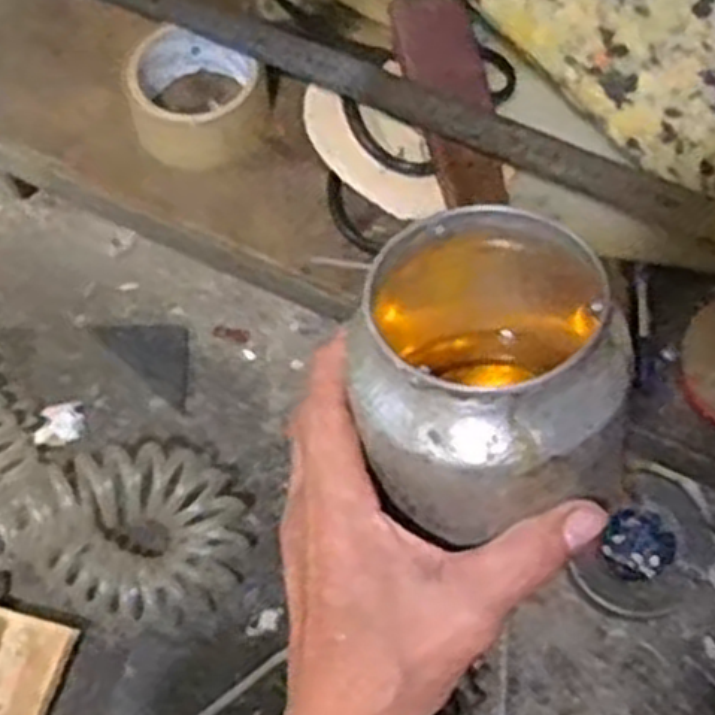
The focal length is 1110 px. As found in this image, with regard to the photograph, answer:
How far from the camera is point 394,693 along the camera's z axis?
368mm

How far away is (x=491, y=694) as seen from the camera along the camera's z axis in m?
0.813

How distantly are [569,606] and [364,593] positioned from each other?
0.506 m

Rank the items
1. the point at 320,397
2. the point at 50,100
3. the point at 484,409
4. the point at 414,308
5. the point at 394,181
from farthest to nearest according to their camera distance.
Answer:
the point at 50,100 → the point at 394,181 → the point at 414,308 → the point at 320,397 → the point at 484,409

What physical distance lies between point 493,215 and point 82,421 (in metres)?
0.608

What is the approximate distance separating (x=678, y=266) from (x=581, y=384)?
392 mm

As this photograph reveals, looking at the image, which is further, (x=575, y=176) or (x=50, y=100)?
(x=50, y=100)

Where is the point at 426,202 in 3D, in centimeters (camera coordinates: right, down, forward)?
(4.6, -10.3, 73.7)

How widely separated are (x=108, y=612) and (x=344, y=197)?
0.352 meters

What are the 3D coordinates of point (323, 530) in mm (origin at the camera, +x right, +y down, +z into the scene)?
(-12, 60, 381)

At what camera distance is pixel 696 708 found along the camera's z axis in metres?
0.806

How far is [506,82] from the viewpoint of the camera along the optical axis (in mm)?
791

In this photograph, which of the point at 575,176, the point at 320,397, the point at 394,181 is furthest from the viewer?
the point at 394,181

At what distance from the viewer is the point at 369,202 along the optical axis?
0.771 meters

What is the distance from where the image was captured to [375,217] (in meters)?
0.775

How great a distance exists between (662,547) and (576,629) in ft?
0.299

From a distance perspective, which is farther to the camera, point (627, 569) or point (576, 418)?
point (627, 569)

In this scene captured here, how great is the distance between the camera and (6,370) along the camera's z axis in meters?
0.953

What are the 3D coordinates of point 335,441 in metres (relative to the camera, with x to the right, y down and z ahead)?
(-0.008, 0.030, 0.392)

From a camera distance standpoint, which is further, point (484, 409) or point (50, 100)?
point (50, 100)

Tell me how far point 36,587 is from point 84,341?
21.0cm

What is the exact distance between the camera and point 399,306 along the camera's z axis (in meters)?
0.453

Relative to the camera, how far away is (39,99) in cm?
82.5
